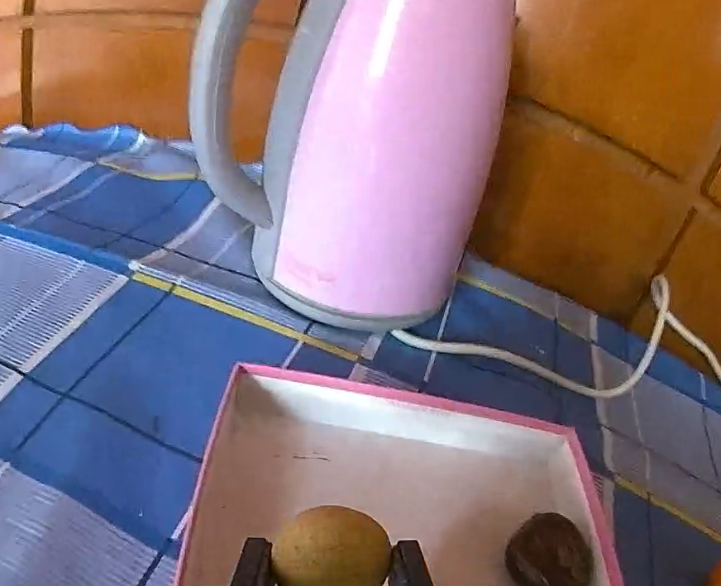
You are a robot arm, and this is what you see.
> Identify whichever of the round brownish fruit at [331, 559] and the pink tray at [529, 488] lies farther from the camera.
the pink tray
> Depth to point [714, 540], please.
10.5 inches
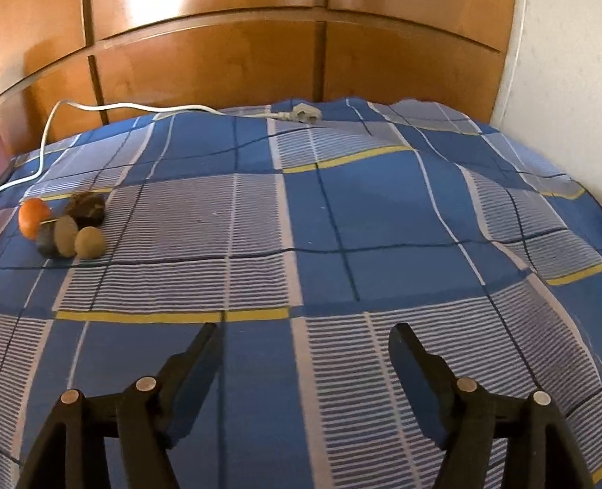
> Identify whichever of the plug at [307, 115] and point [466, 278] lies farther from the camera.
the plug at [307, 115]
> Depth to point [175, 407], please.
2.5 inches
